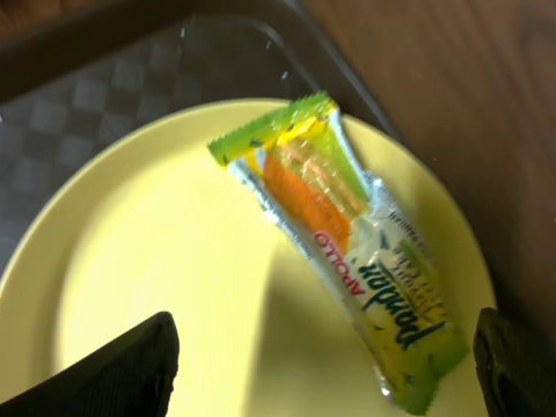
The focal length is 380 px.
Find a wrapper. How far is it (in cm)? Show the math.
Location: (328, 203)
Endpoints: (264, 116), (448, 371)
Apparent size = sqrt((448 - 264)^2 + (371 - 116)^2) = 314 px
True size ≈ 13.2 cm
Depth = focal length * true size / apparent size = 380 * 13.2 / 314 = 16.0 cm
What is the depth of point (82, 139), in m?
0.151
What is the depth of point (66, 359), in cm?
13.4
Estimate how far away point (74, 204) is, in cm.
13.2
